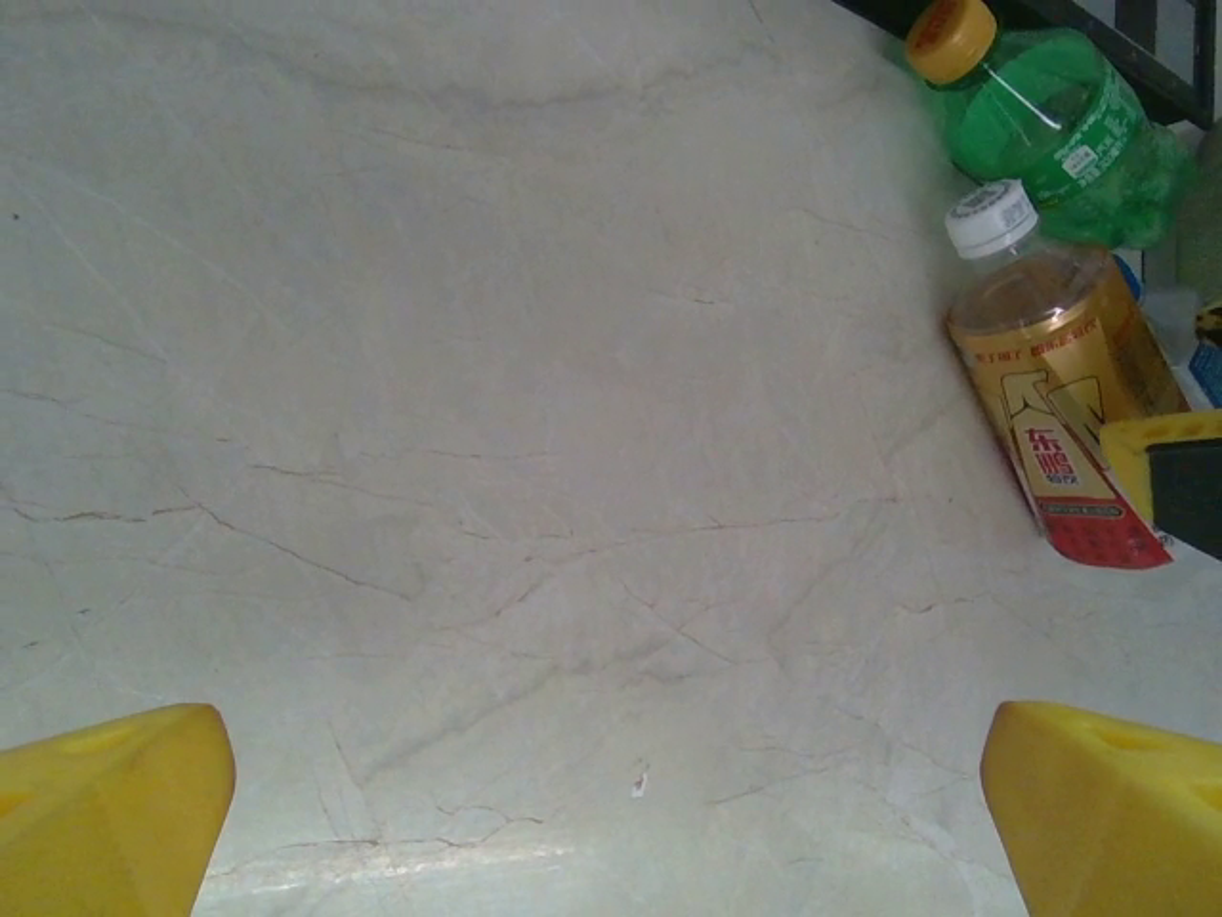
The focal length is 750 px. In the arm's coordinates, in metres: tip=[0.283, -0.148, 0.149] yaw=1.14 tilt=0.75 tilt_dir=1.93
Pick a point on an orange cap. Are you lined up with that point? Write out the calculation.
Orange cap: at (949, 39)
Spot straight below the gripper: (340, 615)
Offset right in the picture ≈ 0.208 m
Offset up in the picture ≈ 0.203 m
Picture right, in the arm's axes = (cos(yaw), sin(yaw)) = (cos(1.14), sin(1.14)) = (0.418, 0.909)
Picture up, in the arm's axes = (-sin(yaw), cos(yaw)) = (-0.909, 0.418)
Move = offset right × picture right + offset up × picture up = 0.208 × (0.418, 0.909) + 0.203 × (-0.909, 0.418) = (-0.098, 0.274) m
Target = tip + move = (0.283, -0.148) + (-0.098, 0.274) = (0.185, 0.126) m
Length of the move = √((-0.098)² + 0.274²) = 0.291 m
Lined up (within 0.02 m)? 0.291 ≥ 0.02, so no
